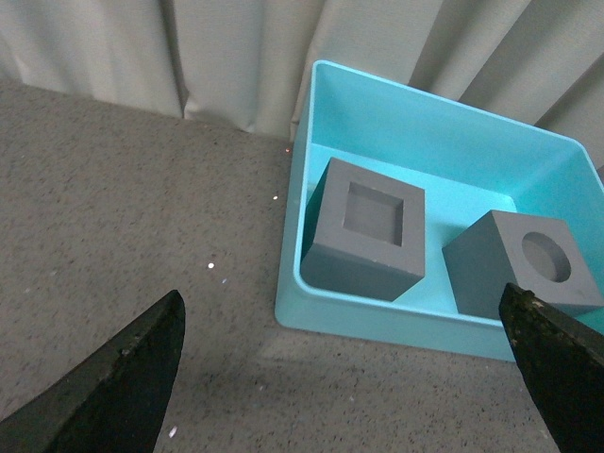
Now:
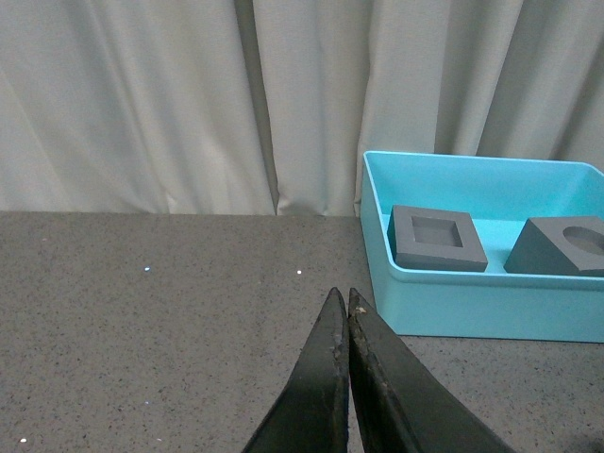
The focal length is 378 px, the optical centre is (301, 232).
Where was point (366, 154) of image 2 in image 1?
[317, 64]
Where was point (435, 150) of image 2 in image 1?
[411, 80]
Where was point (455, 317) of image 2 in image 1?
[364, 329]
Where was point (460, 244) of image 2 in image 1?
[398, 240]
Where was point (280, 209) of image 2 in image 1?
[188, 111]
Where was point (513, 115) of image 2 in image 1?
[524, 57]
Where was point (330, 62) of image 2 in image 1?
out of view
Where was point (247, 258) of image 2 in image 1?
[125, 180]
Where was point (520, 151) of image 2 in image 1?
[512, 106]
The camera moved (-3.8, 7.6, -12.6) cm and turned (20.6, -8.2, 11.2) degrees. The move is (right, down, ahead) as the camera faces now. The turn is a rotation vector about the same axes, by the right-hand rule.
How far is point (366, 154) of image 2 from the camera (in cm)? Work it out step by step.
Match in image 1: (317, 64)
Lens distortion: small
With the camera's turn undone = (317, 64) rotated by (-20.6, 8.2, -11.2) degrees = (350, 203)
Shift in y = 203 − 154 = 49 px
Pixels from centre = 203 − 232 = -29 px
Depth = (focal length × move down − pixels from centre × move ahead) / shift = (378 × 7.6 − (-29) × (-12.6)) / 49 = (2872.8 − 365.4) / 49 = 2507.4 / 49 = 51.2 cm
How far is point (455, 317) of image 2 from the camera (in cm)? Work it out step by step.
Match in image 1: (364, 329)
Lens distortion: small
With the camera's turn undone = (364, 329) rotated by (-20.6, 8.2, -11.2) degrees = (476, 479)
Shift in y = 479 − 317 = 162 px
Pixels from centre = 479 − 232 = 247 px
Depth = (focal length × move down − pixels from centre × move ahead) / shift = (378 × 7.6 − 247 × (-12.6)) / 162 = (2872.8 − (-3112.2)) / 162 = 5985 / 162 = 36.9 cm
